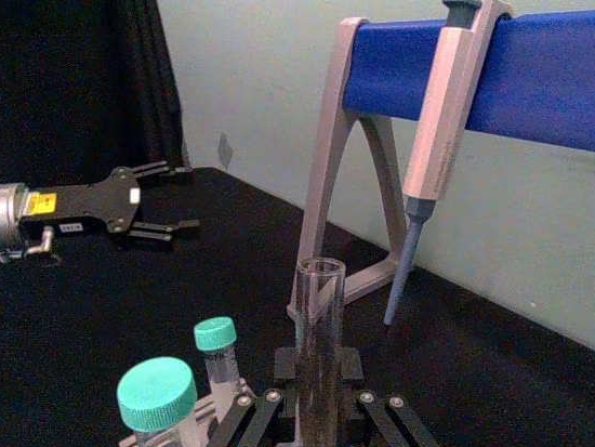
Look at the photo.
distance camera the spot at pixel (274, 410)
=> Looks like 0.129 meters.
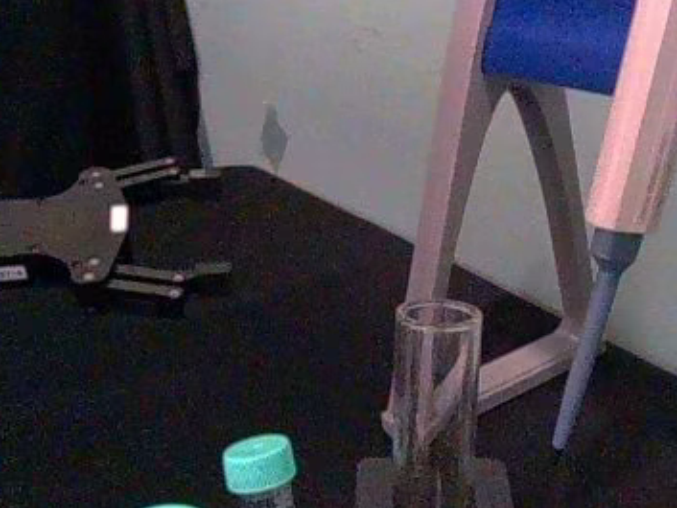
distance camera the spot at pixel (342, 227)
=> Looks like 0.714 meters.
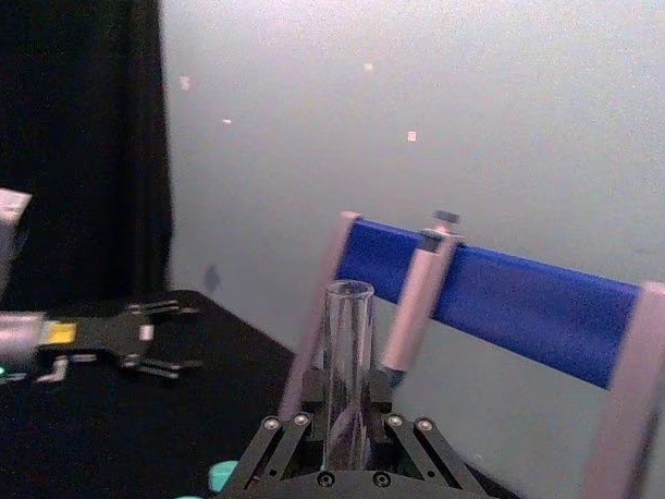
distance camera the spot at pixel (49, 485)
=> Looks like 0.394 meters.
